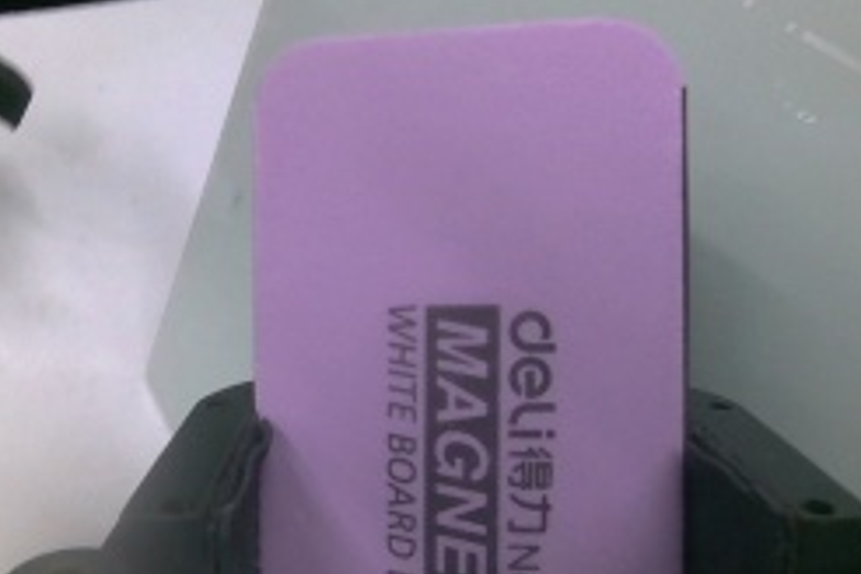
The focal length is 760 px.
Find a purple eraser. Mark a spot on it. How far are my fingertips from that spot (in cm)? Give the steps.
Where the fingertips would meet: at (451, 435), depth: about 11.2 cm
Purple eraser: at (470, 152), depth: about 8.6 cm
Forward = object depth - fingertip depth = 8.6 - 11.2 = -2.6 cm
Right of the fingertips: about 0.0 cm
Down from the fingertips: about -3.4 cm
Total distance = sqrt(forward^2 + right^2 + down^2) = sqrt((-2.6)^2 + 0.0^2 + (-3.4)^2) = 4.3 cm
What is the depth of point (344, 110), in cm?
8.9
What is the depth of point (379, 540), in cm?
8.8
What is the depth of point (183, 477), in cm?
7.8
